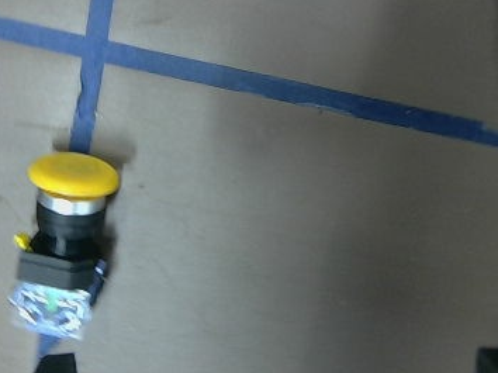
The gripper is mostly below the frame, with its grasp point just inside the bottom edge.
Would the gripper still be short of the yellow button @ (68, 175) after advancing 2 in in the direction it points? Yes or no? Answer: Yes.
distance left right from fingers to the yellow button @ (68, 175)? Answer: Left: 3.1 in.
